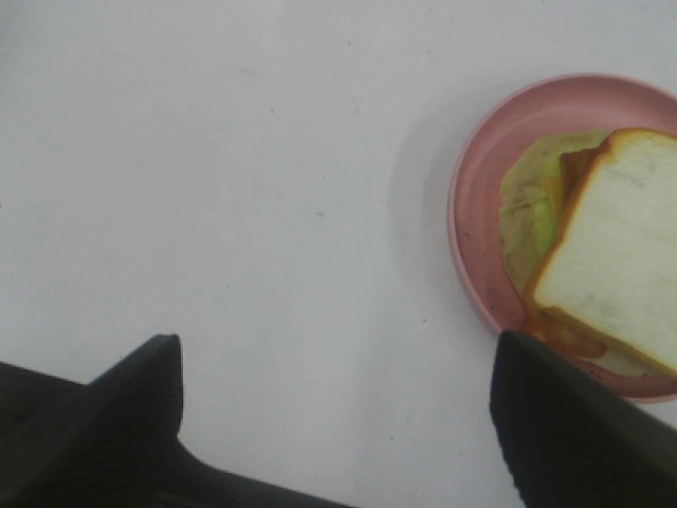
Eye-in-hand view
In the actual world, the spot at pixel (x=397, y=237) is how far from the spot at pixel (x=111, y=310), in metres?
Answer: About 0.188 m, straight-line.
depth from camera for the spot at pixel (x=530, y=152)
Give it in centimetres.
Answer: Approximately 34.7 cm.
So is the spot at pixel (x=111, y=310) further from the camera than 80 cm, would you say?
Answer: no
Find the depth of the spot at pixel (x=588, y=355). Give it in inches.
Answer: Around 12.3 in.
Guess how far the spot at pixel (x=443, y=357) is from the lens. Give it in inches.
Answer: Somewhere near 13.2 in.
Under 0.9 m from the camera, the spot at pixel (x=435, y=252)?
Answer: yes
